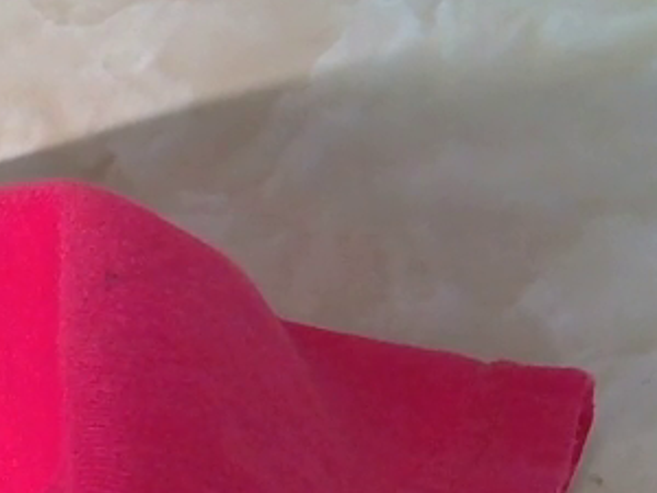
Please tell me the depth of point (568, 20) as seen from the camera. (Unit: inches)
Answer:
8.4 in.
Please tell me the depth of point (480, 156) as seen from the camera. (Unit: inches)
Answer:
8.1 in.
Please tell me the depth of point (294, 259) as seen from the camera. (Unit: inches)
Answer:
8.2 in.
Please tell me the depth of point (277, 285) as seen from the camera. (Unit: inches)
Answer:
8.1 in.
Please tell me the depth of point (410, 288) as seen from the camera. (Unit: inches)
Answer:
7.8 in.
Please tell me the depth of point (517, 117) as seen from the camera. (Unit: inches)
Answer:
8.2 in.
